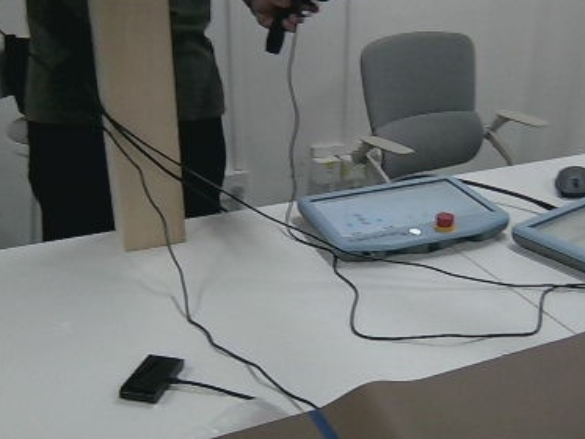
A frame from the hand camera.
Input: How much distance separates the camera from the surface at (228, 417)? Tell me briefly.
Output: The camera is 74.1 cm from the surface at (228, 417).
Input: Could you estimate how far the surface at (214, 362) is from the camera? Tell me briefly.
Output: Looks like 83.8 cm.
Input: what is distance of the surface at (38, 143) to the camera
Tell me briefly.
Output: It's about 120.3 cm away.
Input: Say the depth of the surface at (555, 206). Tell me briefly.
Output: The surface at (555, 206) sits about 124.0 cm away.
